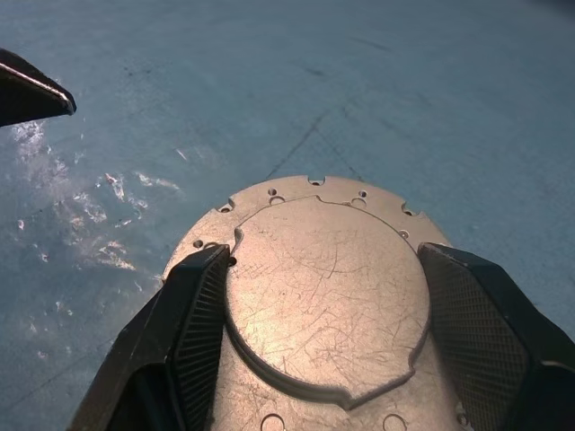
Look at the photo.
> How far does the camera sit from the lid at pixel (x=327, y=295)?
About 94mm.
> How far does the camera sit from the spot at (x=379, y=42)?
About 268mm.
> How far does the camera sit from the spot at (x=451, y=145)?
About 204mm.
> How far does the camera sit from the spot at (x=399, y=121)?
About 213mm.
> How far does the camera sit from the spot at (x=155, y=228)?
About 157mm.
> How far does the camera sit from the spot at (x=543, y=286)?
About 154mm.
